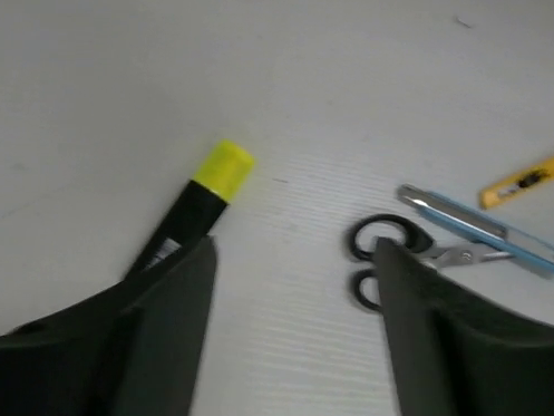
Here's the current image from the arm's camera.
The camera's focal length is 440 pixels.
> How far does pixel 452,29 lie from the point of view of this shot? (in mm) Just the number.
319
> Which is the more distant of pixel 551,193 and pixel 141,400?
pixel 551,193
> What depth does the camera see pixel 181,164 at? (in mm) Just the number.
270
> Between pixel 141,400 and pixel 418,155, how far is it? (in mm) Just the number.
259
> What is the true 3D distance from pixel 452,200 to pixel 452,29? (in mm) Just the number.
133
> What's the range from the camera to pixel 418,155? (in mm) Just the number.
301
